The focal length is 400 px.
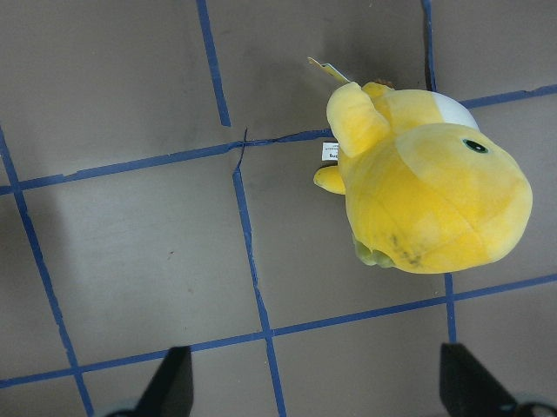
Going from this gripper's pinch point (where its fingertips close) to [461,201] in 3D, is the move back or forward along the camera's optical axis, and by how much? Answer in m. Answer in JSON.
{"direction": "forward", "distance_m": 0.092}

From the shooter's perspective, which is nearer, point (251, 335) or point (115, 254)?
point (115, 254)

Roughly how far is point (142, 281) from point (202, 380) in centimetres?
15.2

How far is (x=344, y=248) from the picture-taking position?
0.488m

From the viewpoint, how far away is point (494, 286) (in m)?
0.510

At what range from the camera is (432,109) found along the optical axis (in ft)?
1.157

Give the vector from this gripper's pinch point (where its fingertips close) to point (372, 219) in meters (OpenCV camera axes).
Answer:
(0.052, -0.051, 0.120)

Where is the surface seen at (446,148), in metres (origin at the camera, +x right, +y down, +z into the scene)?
(0.109, -0.040, 0.263)

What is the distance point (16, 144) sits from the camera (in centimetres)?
44.0

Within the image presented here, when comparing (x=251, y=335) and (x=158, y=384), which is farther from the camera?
(x=251, y=335)

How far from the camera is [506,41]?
0.448m

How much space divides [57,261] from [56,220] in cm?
5.0

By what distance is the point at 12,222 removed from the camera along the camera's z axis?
45.7cm

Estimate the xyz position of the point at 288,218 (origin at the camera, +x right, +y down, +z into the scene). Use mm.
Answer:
(10, 10, 476)

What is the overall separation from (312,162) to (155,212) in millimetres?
189

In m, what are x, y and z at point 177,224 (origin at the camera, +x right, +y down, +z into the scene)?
(-0.119, 0.017, 0.469)

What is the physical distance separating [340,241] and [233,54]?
0.802 ft

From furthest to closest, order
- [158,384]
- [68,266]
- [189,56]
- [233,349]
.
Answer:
[233,349]
[68,266]
[189,56]
[158,384]

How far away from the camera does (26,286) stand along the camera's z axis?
474 millimetres

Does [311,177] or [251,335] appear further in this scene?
[251,335]

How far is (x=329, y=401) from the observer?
0.531 m

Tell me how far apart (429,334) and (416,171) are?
33.4 cm

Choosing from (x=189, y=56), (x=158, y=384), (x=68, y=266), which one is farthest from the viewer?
(x=68, y=266)

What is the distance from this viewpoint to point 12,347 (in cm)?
48.9

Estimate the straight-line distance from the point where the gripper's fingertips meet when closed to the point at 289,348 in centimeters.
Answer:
37.1

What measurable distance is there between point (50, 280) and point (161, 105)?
24.4 centimetres

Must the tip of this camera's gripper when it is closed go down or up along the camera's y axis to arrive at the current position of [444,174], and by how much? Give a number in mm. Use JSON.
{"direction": "up", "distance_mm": 81}
